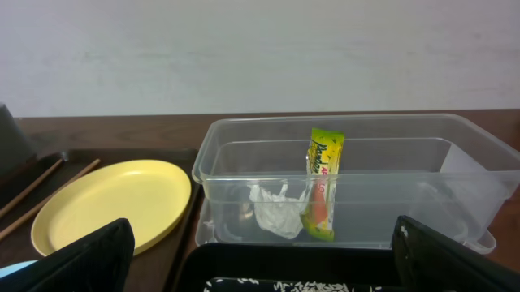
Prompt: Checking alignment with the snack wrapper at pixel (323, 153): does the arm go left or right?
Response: right

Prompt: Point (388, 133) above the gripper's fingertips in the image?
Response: yes

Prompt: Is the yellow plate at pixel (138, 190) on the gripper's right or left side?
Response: left

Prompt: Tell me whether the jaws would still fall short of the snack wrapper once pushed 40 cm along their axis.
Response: no

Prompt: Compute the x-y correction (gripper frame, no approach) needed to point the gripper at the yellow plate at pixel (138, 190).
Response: 17.5 cm to the left; 14.7 cm down

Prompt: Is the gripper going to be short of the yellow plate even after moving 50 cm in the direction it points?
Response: no

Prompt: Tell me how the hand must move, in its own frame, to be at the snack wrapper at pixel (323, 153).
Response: 8.2 cm to the right; 7.8 cm down; 22.9 cm forward

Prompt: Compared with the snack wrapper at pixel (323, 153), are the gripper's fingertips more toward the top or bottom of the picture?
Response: bottom

